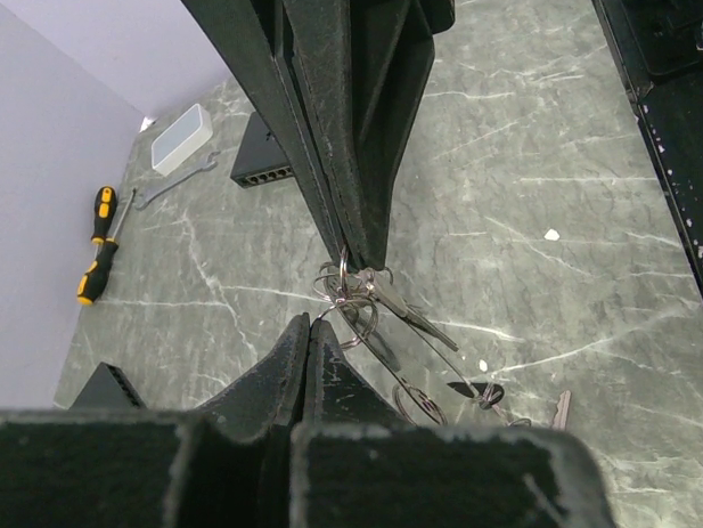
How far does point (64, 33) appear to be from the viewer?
0.75m

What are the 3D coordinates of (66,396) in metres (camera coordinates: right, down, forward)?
(-0.367, 0.170, 0.614)

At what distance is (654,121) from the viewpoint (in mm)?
355

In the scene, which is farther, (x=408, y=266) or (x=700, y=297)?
(x=408, y=266)

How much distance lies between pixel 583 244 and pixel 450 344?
0.378ft

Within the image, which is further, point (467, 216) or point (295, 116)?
point (467, 216)

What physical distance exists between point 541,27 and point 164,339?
0.50 m

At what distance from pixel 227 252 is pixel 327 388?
49.2 cm

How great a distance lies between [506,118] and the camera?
16.91 inches

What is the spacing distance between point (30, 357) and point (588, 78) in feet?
2.32

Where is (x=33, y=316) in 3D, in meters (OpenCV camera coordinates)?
(-0.428, 0.071, 0.641)

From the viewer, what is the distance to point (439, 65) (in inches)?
19.96

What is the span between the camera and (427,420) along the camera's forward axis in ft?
1.14

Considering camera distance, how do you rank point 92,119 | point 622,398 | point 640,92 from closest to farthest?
point 622,398 < point 640,92 < point 92,119

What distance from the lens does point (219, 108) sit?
72.9cm

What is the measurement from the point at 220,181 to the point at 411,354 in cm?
38.1

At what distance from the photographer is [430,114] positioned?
48.2cm

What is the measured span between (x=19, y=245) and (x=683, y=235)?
29.14 inches

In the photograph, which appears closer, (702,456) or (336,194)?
(336,194)

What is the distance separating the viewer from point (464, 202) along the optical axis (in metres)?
0.41

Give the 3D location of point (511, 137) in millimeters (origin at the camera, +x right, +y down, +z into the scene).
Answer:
(134, -106, 419)

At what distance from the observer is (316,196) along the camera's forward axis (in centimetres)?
13.9

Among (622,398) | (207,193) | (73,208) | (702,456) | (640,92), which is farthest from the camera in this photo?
(73,208)
